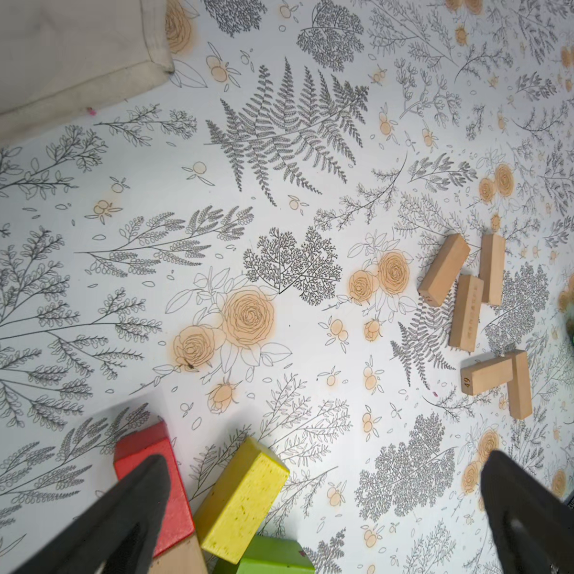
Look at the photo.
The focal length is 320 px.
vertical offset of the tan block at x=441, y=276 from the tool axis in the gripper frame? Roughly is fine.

Down 50 millimeters.

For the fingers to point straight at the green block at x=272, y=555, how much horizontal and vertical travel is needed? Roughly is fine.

Left 33 millimeters, down 170 millimeters.

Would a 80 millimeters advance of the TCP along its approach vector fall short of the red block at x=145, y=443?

No.

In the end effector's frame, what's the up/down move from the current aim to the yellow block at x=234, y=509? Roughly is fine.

Down 121 millimeters.

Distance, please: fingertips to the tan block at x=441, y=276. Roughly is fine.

264 millimeters.

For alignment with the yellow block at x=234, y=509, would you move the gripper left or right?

Left.

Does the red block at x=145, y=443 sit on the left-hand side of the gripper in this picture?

Yes.

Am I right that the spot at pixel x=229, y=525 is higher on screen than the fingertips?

No.

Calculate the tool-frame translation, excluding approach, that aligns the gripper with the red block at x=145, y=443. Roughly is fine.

Left 100 millimeters, down 71 millimeters.

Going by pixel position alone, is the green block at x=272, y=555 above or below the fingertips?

Below.

